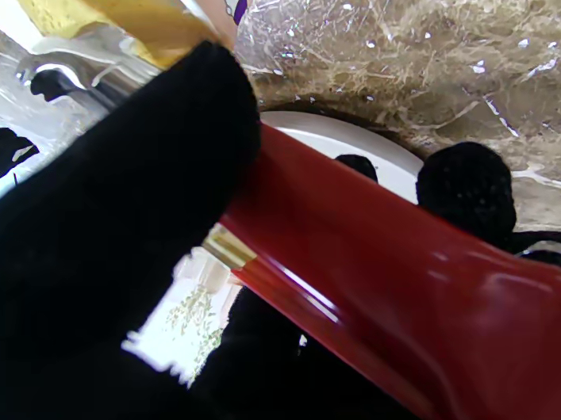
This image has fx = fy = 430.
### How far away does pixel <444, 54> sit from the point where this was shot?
Approx. 0.233 meters.

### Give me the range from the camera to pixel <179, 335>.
Approx. 0.939 meters.

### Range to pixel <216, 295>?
Approx. 0.933 meters.

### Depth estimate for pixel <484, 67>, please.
Approx. 0.230 meters.

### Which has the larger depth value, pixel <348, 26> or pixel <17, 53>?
Pixel <17, 53>.

